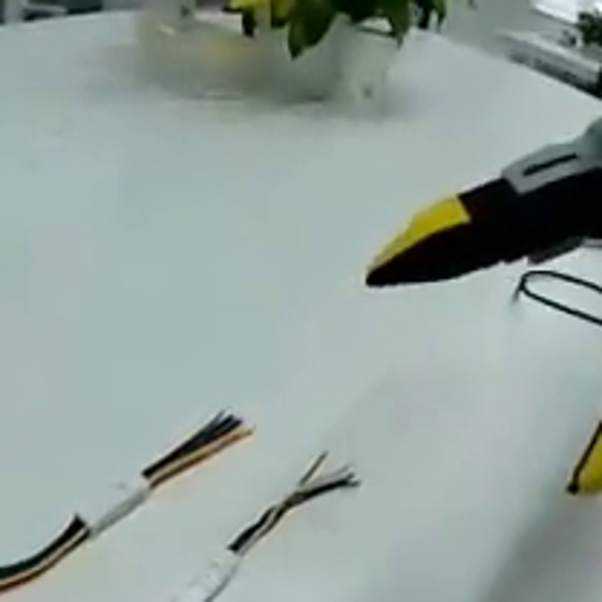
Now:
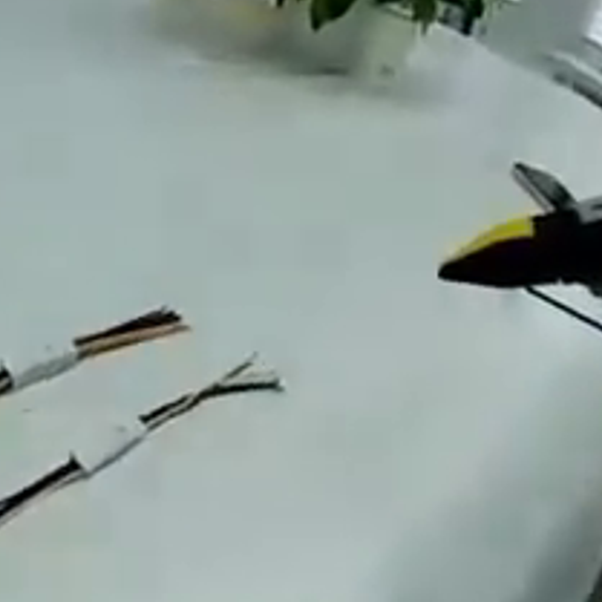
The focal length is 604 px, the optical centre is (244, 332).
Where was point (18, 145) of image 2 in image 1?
[21, 238]
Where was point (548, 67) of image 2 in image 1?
[507, 49]
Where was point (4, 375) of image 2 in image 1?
[79, 525]
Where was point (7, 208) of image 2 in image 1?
[28, 319]
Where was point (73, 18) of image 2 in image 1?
[41, 75]
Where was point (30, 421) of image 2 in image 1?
[118, 570]
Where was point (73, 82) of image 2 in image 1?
[59, 152]
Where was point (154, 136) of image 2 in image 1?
[158, 206]
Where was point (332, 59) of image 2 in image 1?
[313, 85]
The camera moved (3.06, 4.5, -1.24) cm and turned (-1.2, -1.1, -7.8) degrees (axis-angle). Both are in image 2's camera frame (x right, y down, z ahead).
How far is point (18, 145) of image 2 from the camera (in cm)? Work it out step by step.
Same point in image 1: (21, 238)
Lens distortion: too large to triangulate
Depth ≈ 41.2 cm
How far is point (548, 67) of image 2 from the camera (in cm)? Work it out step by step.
Same point in image 1: (507, 49)
Lens distortion: too large to triangulate
Depth ≈ 310.5 cm
